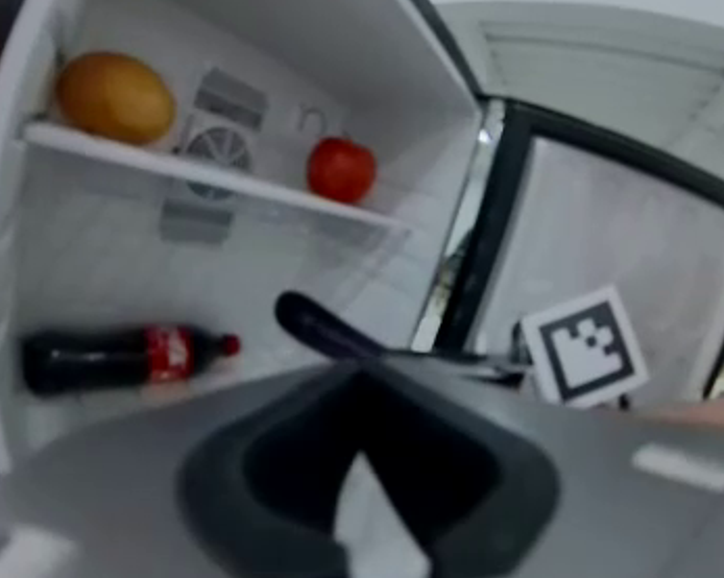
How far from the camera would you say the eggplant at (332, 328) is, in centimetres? 29.5 centimetres
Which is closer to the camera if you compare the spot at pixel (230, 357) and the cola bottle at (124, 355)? the cola bottle at (124, 355)
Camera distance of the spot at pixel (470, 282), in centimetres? 33.9 centimetres
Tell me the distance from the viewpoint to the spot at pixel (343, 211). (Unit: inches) 10.0 inches
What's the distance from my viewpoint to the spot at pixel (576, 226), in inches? 12.1 inches
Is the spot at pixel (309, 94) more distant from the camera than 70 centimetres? no
